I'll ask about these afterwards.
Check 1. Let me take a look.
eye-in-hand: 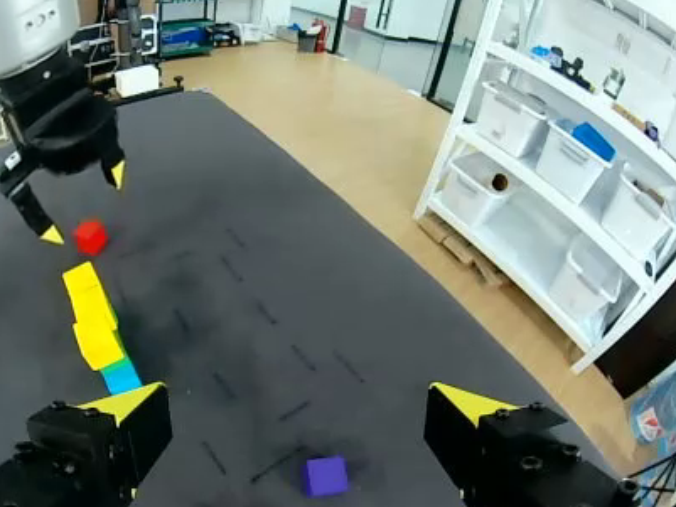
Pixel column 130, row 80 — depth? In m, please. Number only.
1.82
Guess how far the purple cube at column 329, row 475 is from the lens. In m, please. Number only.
0.24
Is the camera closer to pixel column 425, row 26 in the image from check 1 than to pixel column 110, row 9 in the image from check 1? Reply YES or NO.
NO.
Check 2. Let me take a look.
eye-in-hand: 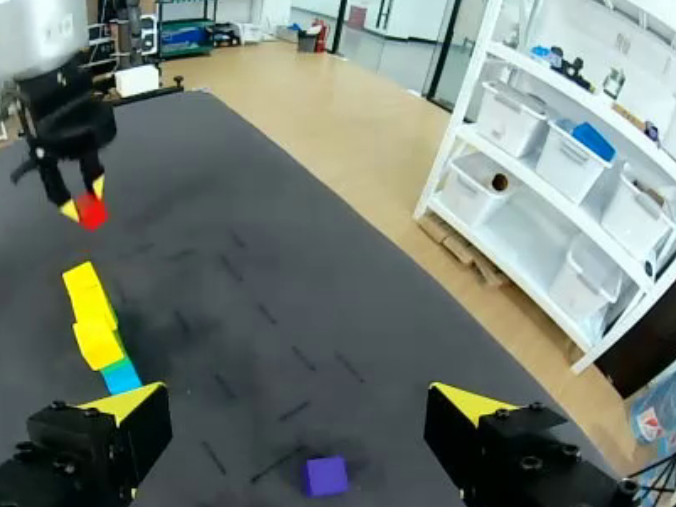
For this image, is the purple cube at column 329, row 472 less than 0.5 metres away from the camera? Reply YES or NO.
YES.
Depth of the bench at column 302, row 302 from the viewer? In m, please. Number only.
0.40
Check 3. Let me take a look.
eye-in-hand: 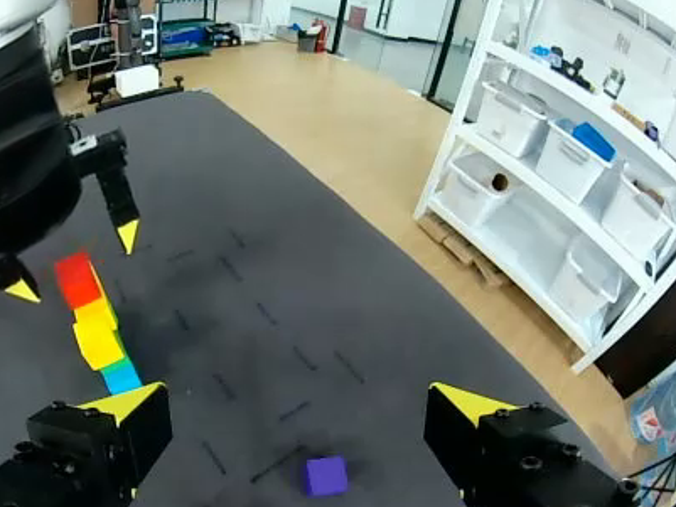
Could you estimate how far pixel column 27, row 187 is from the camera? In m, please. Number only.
0.11
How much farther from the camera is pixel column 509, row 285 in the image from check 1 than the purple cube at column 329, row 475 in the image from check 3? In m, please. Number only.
1.34
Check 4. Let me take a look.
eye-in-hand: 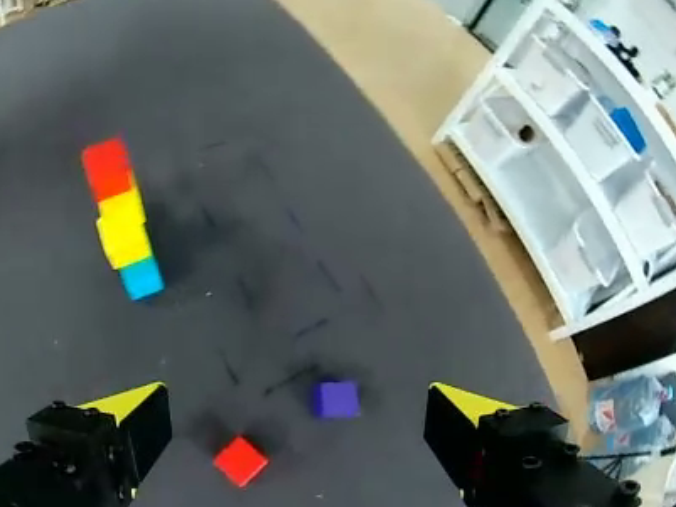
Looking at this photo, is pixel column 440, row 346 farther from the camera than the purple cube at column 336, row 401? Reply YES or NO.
YES.
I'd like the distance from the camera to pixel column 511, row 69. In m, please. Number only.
1.21
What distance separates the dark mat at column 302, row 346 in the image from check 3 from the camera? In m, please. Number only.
0.36
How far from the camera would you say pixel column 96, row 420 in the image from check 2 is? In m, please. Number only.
0.06
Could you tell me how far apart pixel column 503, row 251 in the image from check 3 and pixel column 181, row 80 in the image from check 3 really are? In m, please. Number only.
2.21
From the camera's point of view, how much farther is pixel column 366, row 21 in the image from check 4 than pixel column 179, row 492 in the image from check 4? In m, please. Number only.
1.88
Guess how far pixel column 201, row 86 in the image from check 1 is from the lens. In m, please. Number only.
2.48
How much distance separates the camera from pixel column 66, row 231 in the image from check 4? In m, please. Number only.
0.28
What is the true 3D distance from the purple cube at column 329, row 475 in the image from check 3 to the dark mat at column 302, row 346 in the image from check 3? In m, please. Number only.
0.15
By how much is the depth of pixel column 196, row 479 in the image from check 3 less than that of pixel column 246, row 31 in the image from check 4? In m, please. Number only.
0.27
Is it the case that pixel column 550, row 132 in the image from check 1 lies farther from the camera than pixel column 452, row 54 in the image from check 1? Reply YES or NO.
NO.
